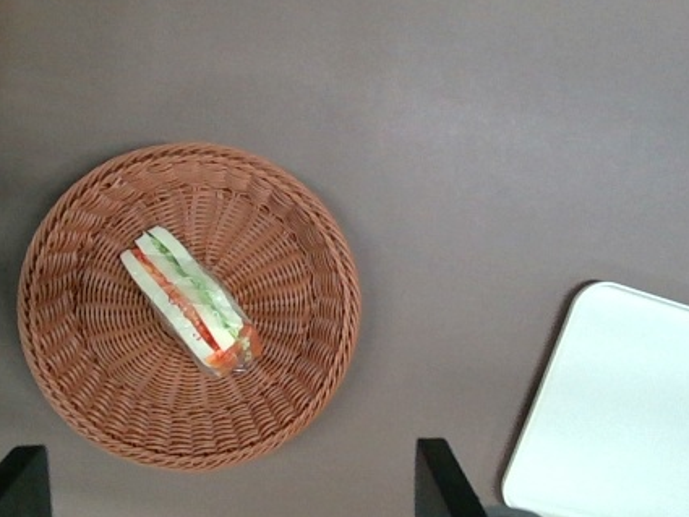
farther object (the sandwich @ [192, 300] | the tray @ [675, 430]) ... tray
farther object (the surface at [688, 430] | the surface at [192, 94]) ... surface at [688, 430]
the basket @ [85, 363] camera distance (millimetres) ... 569
